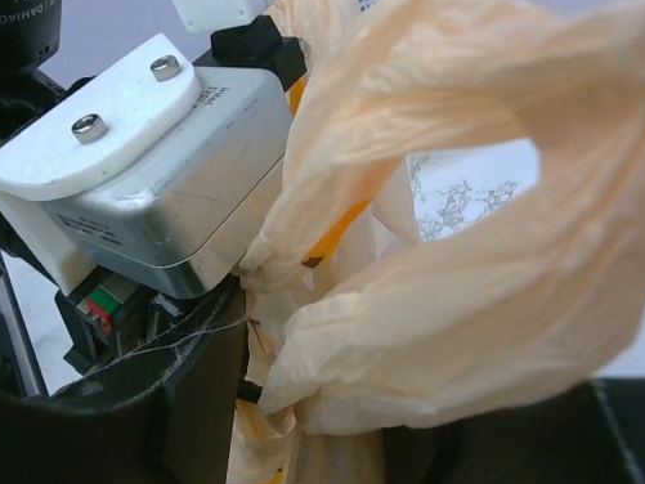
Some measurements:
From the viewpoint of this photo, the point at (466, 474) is 5.7 cm away.
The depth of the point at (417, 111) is 8.9 cm.
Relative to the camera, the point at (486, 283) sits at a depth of 7.0 cm.
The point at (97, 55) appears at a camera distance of 68.6 cm.
